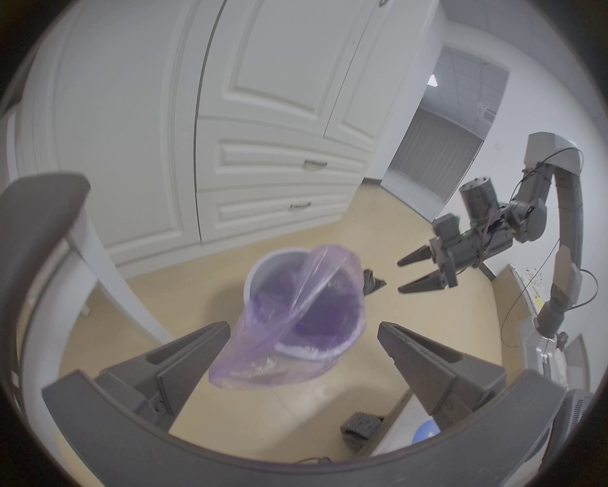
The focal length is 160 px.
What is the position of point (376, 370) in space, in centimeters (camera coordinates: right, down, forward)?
(23.2, 40.0, 41.3)

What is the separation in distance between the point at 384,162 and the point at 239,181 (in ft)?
7.34

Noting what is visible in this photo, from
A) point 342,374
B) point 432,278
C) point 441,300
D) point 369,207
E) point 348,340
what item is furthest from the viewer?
point 369,207

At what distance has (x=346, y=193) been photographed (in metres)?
0.85

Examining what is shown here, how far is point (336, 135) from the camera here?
528 mm

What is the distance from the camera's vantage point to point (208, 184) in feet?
1.26

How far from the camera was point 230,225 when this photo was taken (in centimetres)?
52.7

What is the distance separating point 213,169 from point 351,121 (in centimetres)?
51.8

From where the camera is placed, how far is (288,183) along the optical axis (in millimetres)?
558

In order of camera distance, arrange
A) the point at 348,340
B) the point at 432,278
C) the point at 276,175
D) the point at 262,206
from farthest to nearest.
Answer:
the point at 262,206 > the point at 276,175 > the point at 348,340 > the point at 432,278

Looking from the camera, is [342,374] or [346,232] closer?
[342,374]

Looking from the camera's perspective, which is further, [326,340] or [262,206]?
[262,206]

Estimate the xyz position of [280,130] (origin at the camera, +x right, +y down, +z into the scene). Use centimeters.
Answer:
(-6.4, -31.8, 40.1)

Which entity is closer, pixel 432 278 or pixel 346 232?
pixel 432 278

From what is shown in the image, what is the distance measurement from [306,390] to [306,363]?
0.784ft

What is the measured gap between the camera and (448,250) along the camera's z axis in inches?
7.91

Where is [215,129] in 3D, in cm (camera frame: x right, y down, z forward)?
(-20.3, -26.3, 30.0)

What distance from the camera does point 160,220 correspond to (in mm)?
350

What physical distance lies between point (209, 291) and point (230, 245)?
197 mm

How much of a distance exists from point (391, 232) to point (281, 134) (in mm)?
1104

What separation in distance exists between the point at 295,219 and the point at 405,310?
645 mm

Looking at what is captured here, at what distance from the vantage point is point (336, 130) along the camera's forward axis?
0.51 meters

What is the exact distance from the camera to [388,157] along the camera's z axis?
195.3cm
